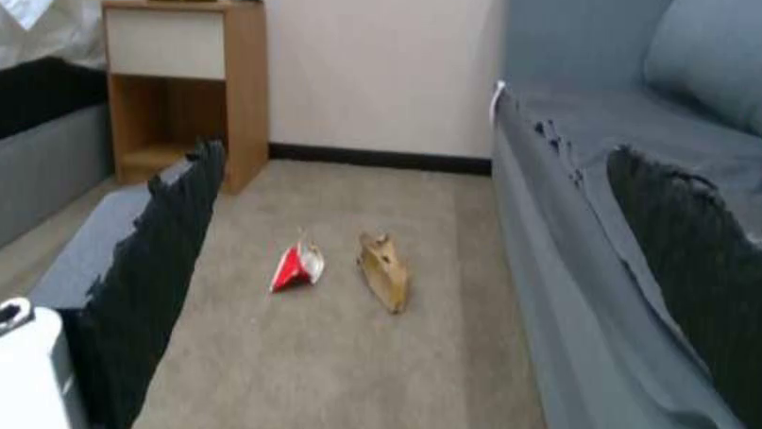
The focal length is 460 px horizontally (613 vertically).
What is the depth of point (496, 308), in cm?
100.6
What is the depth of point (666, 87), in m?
1.199
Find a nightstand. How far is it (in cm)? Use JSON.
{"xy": [177, 93], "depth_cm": 166.5}
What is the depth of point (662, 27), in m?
1.244
